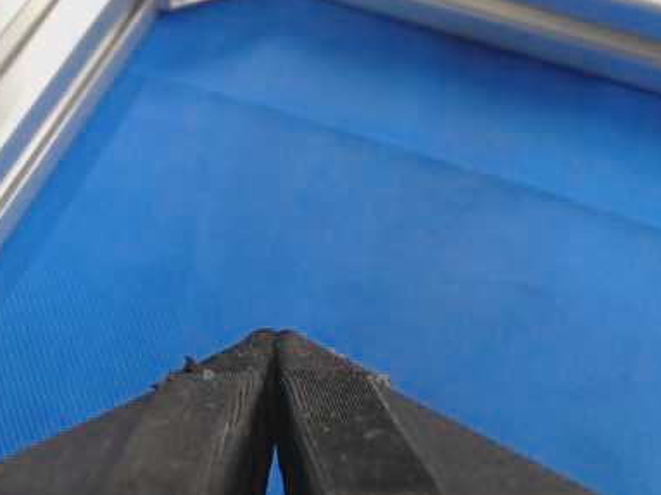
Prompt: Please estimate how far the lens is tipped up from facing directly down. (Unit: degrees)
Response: About 39°

